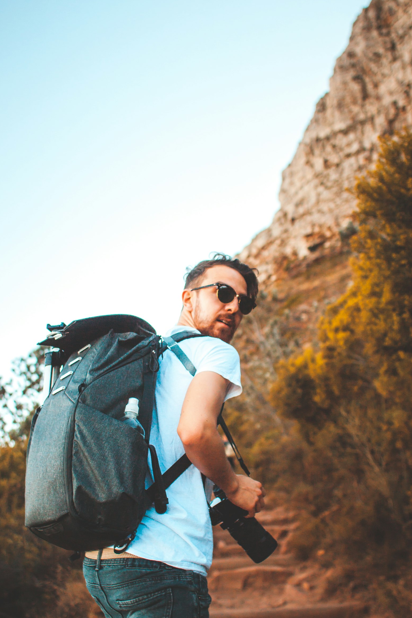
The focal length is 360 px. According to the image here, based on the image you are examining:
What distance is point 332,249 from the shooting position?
129ft

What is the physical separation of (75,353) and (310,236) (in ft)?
146

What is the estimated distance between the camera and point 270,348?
17.3 meters

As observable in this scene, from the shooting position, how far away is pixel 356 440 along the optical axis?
778cm

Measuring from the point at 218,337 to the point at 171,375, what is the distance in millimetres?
354

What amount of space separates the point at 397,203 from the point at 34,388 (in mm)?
8756

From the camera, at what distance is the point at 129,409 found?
3.47 feet

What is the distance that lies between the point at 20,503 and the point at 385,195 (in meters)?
9.50

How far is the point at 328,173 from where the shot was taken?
48.9 metres

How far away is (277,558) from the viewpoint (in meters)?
6.76

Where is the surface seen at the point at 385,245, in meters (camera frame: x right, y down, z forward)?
(3.06, -1.07, 6.08)

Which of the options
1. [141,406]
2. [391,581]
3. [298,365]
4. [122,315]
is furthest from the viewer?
[298,365]

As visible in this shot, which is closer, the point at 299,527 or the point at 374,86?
the point at 299,527

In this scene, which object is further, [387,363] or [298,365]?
[298,365]

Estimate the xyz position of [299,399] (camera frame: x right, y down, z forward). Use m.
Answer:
(2.99, 2.87, 11.41)

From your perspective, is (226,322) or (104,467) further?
(226,322)

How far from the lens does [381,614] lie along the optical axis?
15.5 ft

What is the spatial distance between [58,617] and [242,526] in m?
5.00

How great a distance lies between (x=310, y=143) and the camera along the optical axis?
52.4 meters

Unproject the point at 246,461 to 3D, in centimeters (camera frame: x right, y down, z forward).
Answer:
(151, 575, 1348)

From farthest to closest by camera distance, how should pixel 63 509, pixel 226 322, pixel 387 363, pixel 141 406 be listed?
pixel 387 363
pixel 226 322
pixel 141 406
pixel 63 509

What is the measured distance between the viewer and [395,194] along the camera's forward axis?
5.99 meters

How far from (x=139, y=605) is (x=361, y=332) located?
7573 mm
